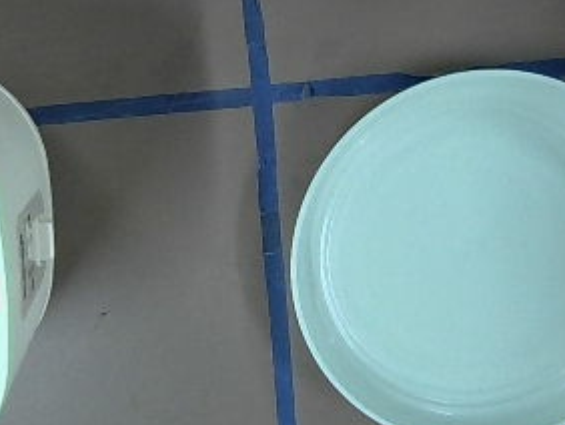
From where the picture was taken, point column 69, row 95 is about 47 cm away.
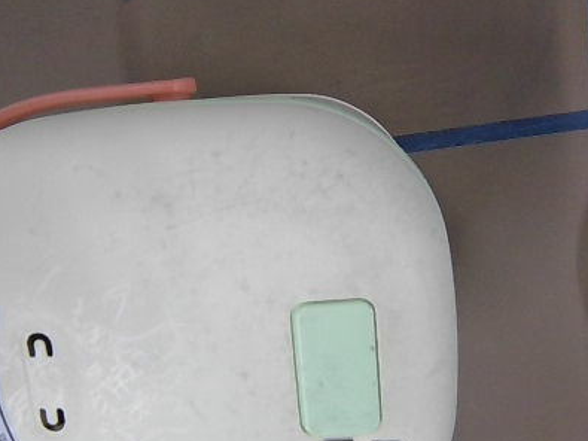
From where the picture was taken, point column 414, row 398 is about 22 cm away.
